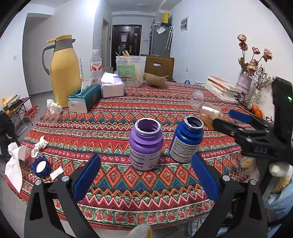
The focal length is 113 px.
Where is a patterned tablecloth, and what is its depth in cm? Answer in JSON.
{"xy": [117, 131], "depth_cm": 30.9}
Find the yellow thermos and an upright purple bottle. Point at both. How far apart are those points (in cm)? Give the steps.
Yellow thermos: at (64, 73), depth ~ 32.0 cm
Upright purple bottle: at (146, 145), depth ~ 17.2 cm
Gap across the image ~ 38.6 cm
Depth gap = 32.0 - 17.2 = 14.8 cm
Distance = sqrt(gap across the image**2 + depth gap**2) = sqrt(38.6**2 + 14.8**2) = 41.3 cm
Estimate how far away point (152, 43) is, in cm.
251.6
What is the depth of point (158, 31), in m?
2.270
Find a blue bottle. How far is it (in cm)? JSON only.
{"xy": [185, 141], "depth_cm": 20.2}
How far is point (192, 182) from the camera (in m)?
0.199
